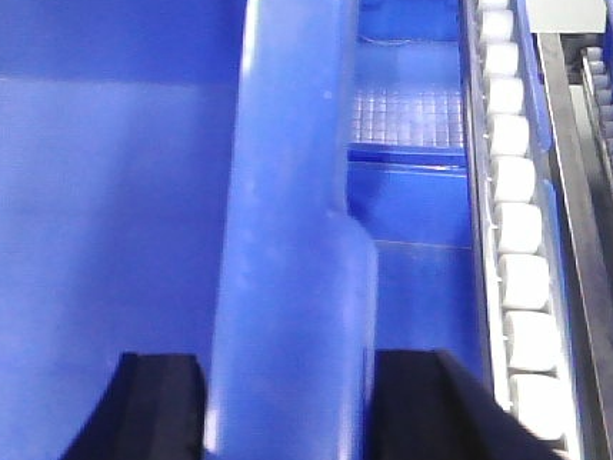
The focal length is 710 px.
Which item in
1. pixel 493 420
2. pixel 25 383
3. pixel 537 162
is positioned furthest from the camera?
pixel 537 162

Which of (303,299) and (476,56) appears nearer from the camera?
(303,299)

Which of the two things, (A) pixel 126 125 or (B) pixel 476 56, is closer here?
(A) pixel 126 125

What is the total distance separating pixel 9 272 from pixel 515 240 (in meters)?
0.287

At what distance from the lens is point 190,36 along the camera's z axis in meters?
0.267

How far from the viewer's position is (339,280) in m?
0.100

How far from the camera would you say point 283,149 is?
0.109 metres

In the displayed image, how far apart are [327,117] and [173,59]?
0.186m

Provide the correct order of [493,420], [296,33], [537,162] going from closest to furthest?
[493,420]
[296,33]
[537,162]

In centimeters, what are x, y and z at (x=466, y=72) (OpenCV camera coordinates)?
(11.7, -11.6, 52.1)

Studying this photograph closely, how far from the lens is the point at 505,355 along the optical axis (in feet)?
1.289

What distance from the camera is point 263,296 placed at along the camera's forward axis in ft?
0.329

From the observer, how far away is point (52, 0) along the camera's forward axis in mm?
254

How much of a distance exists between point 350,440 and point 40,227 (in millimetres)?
224

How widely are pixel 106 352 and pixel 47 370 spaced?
0.073ft

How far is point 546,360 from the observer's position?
0.389 meters

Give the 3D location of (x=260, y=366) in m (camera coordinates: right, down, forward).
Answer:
(-0.006, 0.019, 0.097)

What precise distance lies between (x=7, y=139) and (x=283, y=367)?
24.5 cm

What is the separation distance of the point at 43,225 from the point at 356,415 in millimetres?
223

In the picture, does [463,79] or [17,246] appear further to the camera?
[463,79]

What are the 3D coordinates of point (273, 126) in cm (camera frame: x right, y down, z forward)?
(-0.5, -1.6, 11.0)

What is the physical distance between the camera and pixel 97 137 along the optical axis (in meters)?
0.296

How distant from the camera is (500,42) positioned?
20.86 inches
